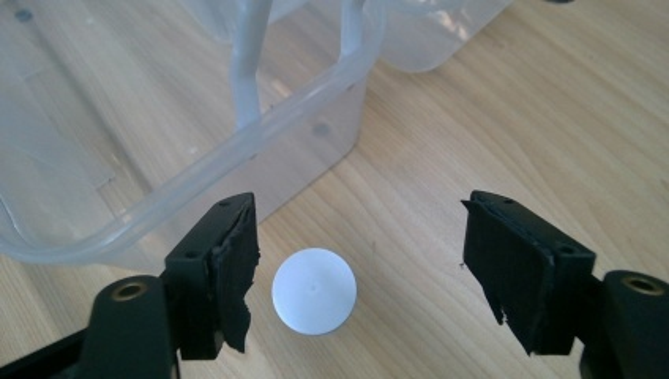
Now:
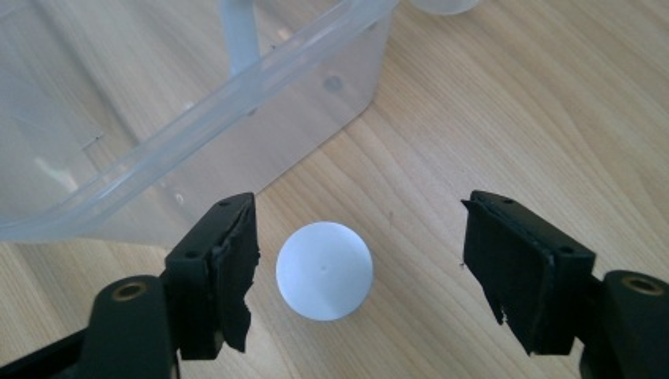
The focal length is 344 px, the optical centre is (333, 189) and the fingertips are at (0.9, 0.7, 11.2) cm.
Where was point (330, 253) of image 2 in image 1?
[319, 275]
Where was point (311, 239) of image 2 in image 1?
[302, 263]
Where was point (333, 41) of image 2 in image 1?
[321, 99]
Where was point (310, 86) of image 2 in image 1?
[302, 133]
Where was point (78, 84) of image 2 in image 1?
[93, 131]
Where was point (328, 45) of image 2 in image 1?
[317, 101]
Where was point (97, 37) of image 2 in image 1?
[112, 90]
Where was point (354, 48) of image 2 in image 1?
[338, 102]
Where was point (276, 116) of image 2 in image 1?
[273, 158]
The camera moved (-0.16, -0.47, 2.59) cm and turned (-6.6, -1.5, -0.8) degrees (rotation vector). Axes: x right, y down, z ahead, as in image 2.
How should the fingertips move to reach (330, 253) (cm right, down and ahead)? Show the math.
Match in image 1: (319, 275)
Lens distortion: small
Without the rotation = (319, 275) rotated by (6.6, 1.5, 0.8) degrees = (327, 234)
Disparity in y = 234 - 253 = -19 px
Pixels from centre = 234 - 189 = 45 px
Depth = (focal length * move down - pixels from centre * move ahead) / disparity = (344 * (-0.47) - 45 * 2.59) / (-19) = (-161.68 - 116.55) / (-19) = -278.23 / (-19) = 14.6 cm
Right of the camera = (x - centre x) * depth / focal length = (330 - 333) * 14.6 / 344 = -0.1 cm
Down from the camera = (y - centre y) * depth / focal length = (253 - 189) * 14.6 / 344 = 2.7 cm
From the fingertips = (right, down, depth) - fingertips = (-0.1, 2.7, 14.6) - (0.9, 0.7, 11.2) = (-1.0, 2.0, 3.4) cm
Would closing now pinch that exact spot? no
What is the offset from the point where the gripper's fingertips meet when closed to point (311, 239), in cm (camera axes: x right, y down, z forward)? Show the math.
Match in image 1: (302, 263)
Lens distortion: small
Without the rotation = (302, 263) rotated by (6.6, 1.5, 0.8) degrees = (311, 222)
Disparity in y = 222 - 239 = -17 px
Pixels from centre = 222 - 189 = 33 px
Depth = (focal length * move down - pixels from centre * move ahead) / disparity = (344 * (-0.47) - 33 * 2.59) / (-17) = (-161.68 - 85.47) / (-17) = -247.15 / (-17) = 14.5 cm
Right of the camera = (x - centre x) * depth / focal length = (311 - 333) * 14.5 / 344 = -0.9 cm
Down from the camera = (y - centre y) * depth / focal length = (239 - 189) * 14.5 / 344 = 2.1 cm
From the fingertips = (right, down, depth) - fingertips = (-0.9, 2.1, 14.5) - (0.9, 0.7, 11.2) = (-1.8, 1.4, 3.3) cm
Would closing now pinch that exact spot? no
